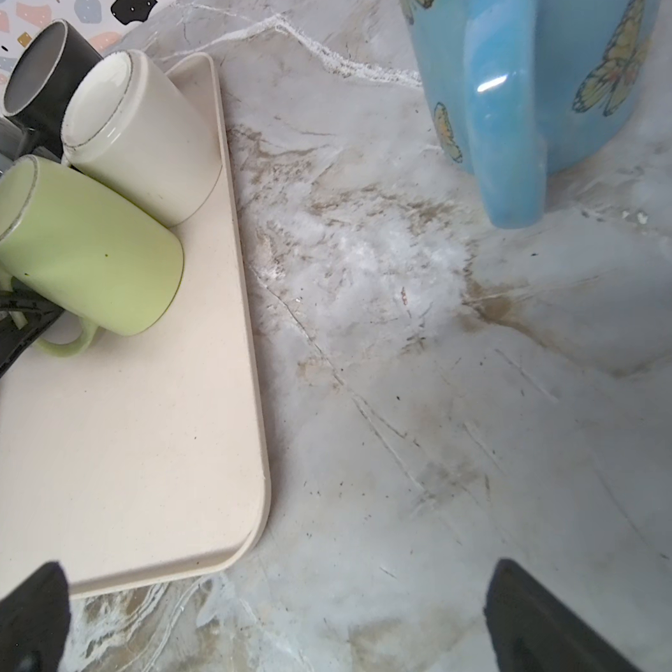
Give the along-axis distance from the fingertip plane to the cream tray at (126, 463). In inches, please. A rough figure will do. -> Approximately 6 inches
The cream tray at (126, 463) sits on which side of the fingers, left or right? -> Left
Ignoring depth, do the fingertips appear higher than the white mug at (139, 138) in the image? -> No
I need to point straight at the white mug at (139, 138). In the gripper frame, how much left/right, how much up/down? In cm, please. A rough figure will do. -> 9 centimetres left, 7 centimetres up
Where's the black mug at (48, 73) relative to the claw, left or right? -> Left
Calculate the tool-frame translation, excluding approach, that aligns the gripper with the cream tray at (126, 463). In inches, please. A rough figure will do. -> 4 inches left, 4 inches down
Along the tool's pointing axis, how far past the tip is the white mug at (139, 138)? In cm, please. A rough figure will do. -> Approximately 23 centimetres
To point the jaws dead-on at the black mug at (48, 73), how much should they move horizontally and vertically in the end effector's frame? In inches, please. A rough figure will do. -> 6 inches left, 4 inches up
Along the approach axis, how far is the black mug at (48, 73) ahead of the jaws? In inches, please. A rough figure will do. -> Approximately 11 inches
